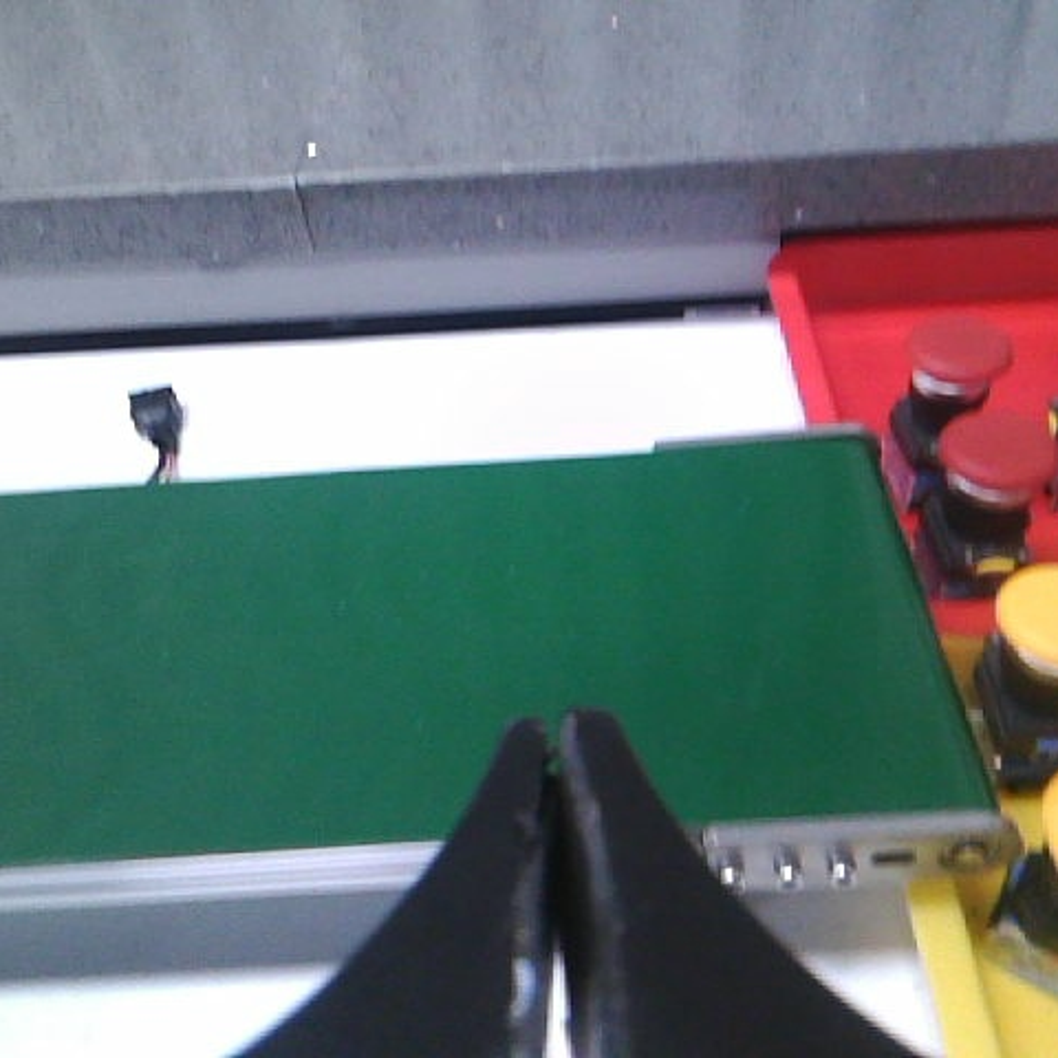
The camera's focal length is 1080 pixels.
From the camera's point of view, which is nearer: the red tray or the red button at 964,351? red button
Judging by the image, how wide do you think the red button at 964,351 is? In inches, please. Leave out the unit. 1.4
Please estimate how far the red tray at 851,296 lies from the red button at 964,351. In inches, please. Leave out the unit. 5.7
